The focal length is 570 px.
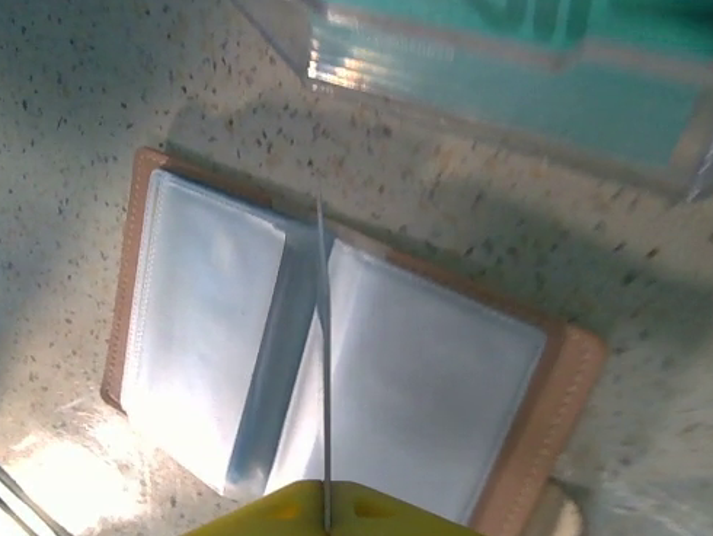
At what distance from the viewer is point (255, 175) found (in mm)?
179

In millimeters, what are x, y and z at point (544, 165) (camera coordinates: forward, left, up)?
(137, -44, 24)

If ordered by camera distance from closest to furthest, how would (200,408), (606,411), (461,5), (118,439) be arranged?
(461,5) < (606,411) < (200,408) < (118,439)

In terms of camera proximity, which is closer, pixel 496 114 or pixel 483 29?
pixel 483 29

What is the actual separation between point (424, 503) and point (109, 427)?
0.488ft

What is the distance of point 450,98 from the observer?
0.142 meters

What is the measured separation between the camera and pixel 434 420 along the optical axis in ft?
0.488

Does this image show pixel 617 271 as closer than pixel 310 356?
Yes

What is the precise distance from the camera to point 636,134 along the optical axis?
125mm

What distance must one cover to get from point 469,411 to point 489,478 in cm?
1.8

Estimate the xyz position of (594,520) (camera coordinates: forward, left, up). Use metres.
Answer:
(0.141, -0.059, -0.063)

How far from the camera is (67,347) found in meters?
0.242

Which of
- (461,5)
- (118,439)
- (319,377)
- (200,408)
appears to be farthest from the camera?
(118,439)

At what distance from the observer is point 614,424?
0.136 m

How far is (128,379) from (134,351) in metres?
0.012

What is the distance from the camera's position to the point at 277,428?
175 mm

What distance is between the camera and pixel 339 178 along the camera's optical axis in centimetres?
16.4

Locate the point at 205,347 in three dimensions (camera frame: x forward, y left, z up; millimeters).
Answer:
(182, 49, -26)

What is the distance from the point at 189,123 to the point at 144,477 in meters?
0.144

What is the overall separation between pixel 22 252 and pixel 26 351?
1.90 inches

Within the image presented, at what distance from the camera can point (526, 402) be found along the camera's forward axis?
13.7 cm

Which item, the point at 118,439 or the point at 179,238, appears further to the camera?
the point at 118,439
